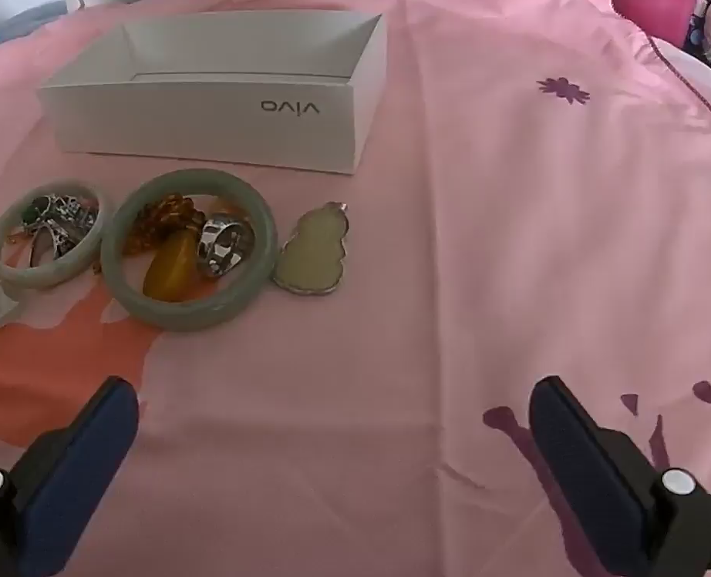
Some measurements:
Q1. Quick one: depth of the spot at column 523, row 229?
A1. About 19.2 cm.

Q2. How far away does the spot at column 507, row 64 sit from the point where this was shot?
A2. About 28.0 cm.

Q3. I'd like the distance from the camera to the spot at column 240, row 452.
A3. About 14.0 cm.

Q4. Quick check: how far is the spot at column 383, row 32 from the spot at column 507, row 64?
A4. About 9.9 cm.

Q5. Checking: how far is the spot at column 601, row 363 from my camera right now?
A5. About 15.3 cm.

Q6. distance from camera to the spot at column 383, row 32?
A6. About 23.4 cm.

Q7. Of the spot at column 161, row 90 and the spot at column 107, row 434, is the latter farther from the camera?
A7. No.

Q8. Determine the distance from the spot at column 523, row 229 to the spot at column 601, row 363.
A8. About 6.7 cm.

